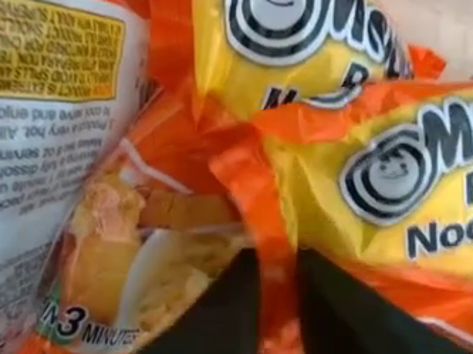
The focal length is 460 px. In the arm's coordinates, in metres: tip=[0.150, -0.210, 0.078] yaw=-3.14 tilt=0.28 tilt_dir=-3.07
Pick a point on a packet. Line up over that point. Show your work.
Packet: pixel (416, 182)
Spot straight below the gripper: (282, 264)
Error right in the picture: about 0.030 m
Error up in the picture: about 0.020 m
Picture right, in the arm's axes = (cos(yaw), sin(yaw)) = (cos(-3.14), sin(-3.14)) = (-1.000, -0.002)
Picture up, in the arm's axes = (-sin(yaw), cos(yaw)) = (0.002, -1.000)
Move = error right * picture right + error up * picture up = 0.030 * (-1.000, -0.002) + 0.020 * (0.002, -1.000) = (-0.030, -0.020) m
New position = tip + move = (0.150, -0.210) + (-0.030, -0.020) = (0.120, -0.230) m
Length of the move = sqrt((-0.030)^2 + (-0.020)^2) = 0.036 m
Lined up before the move (within 0.02 m)? 0.036 >= 0.02, so no
